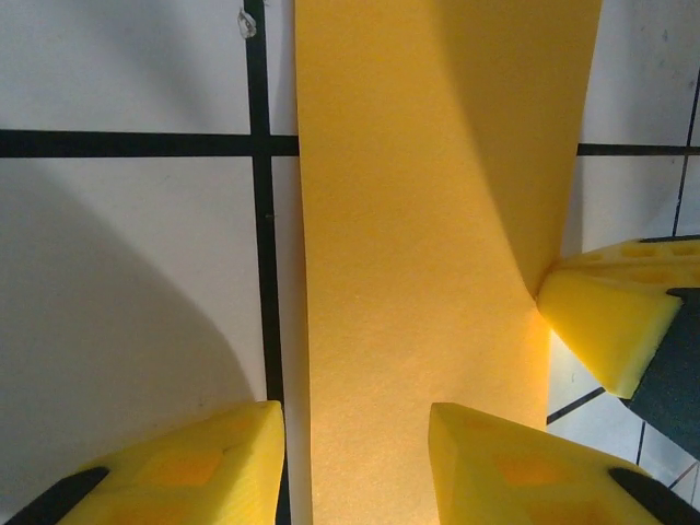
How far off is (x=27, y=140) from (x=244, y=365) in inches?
2.12

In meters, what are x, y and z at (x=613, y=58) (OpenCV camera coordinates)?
(0.089, -0.069, 0.144)

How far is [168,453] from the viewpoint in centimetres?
7.0

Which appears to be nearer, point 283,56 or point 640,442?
point 283,56

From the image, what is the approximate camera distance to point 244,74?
7.9cm

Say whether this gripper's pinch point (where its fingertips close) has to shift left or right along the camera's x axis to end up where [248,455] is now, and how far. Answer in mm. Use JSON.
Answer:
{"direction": "left", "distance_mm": 17}

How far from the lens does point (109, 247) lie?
0.236 feet

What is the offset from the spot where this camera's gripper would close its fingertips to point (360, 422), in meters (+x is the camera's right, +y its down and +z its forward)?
(0.002, 0.005, 0.015)

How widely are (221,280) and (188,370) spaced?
0.018 meters

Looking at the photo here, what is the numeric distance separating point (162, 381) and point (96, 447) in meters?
0.015

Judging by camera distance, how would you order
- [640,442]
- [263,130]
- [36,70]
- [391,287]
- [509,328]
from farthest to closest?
[640,442] > [509,328] > [391,287] > [263,130] > [36,70]

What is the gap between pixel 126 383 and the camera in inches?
3.04

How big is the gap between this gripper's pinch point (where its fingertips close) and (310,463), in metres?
0.020

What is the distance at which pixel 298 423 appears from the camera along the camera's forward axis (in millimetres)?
100

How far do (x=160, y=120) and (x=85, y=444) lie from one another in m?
0.058

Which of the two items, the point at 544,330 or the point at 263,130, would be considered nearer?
the point at 263,130

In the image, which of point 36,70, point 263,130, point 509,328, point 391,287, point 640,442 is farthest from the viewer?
point 640,442

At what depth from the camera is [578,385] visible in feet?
0.567

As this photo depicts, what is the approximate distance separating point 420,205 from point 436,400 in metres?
0.057

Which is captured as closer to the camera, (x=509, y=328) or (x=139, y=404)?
(x=139, y=404)

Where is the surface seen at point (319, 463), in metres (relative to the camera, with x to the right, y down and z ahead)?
(-0.007, 0.048, 0.104)

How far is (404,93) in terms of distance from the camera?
0.324ft

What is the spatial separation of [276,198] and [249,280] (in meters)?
0.017

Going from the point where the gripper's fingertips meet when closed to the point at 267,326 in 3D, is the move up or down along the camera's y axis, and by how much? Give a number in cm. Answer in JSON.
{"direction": "up", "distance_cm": 2.1}

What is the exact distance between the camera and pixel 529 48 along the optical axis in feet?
0.390

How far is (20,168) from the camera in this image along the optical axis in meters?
0.063

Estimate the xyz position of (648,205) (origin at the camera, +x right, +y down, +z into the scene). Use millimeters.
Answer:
(124, -25, 178)
